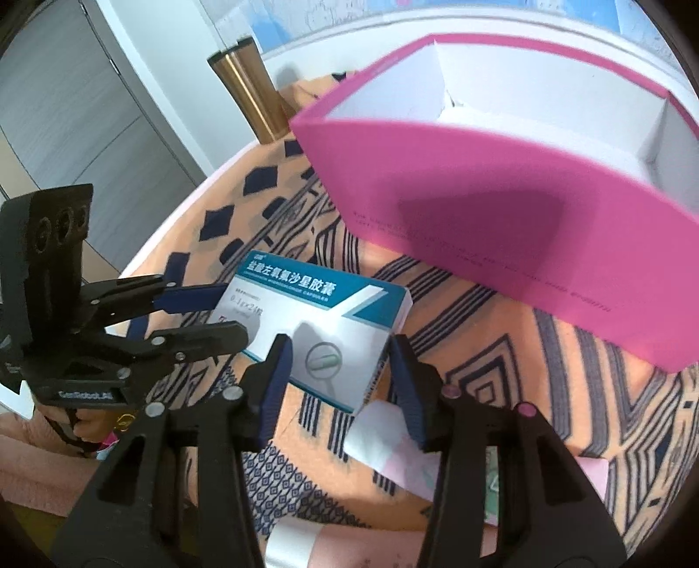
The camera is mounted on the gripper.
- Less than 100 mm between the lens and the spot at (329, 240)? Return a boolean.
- false
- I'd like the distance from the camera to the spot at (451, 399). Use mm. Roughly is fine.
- Roughly 73 mm.
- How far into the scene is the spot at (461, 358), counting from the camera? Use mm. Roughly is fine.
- About 136 mm.
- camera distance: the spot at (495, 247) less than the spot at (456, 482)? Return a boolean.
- false
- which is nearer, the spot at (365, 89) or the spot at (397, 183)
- The closer one is the spot at (397, 183).
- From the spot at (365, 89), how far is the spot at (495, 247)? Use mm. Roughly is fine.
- About 143 mm, straight-line.
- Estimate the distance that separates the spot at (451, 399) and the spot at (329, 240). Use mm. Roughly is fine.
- Straight line: 169 mm.
